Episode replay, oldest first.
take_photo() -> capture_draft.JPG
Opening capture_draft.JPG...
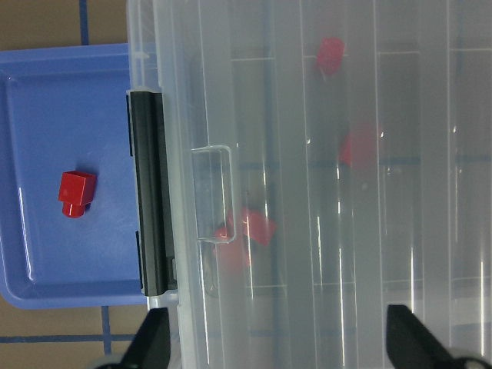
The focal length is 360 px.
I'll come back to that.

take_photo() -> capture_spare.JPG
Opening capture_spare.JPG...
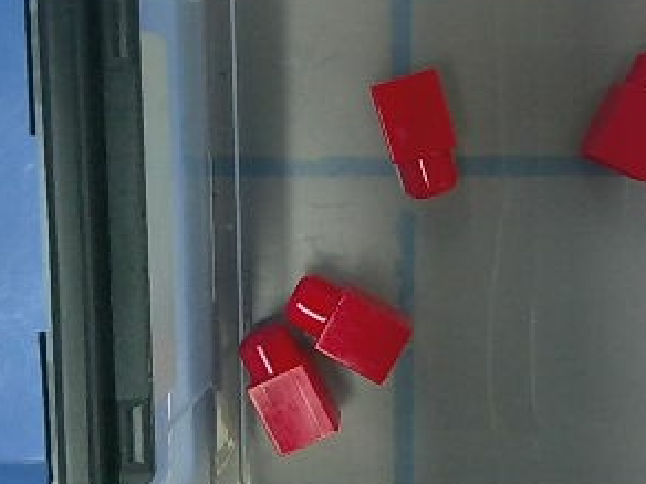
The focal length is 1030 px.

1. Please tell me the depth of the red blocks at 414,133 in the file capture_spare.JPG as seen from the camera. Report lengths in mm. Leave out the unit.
467
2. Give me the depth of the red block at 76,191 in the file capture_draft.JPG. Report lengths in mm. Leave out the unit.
455
